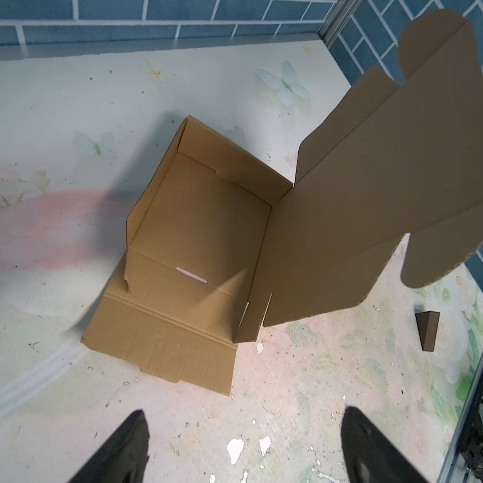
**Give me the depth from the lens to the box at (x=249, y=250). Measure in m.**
approx. 0.347 metres

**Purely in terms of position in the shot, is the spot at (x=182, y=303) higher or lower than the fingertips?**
higher

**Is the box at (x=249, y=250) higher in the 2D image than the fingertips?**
yes

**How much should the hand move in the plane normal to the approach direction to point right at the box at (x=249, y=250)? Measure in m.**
0.006 metres to the right, 0.060 metres down

